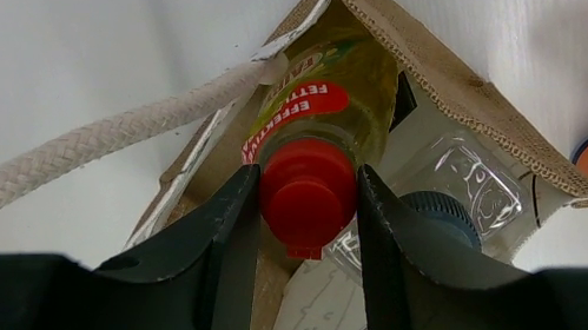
Operator: Check whether the red cap at pixel [309, 184] measures more than 4.6 centimeters from side to side. Yes or no?
Robot: No.
Operator: Depth estimate for the red cap at pixel [309, 184], please. In centimetres, please. A rough figure will do. Tell me briefly.
Robot: The distance from the camera to the red cap at pixel [309, 184] is 13 centimeters.
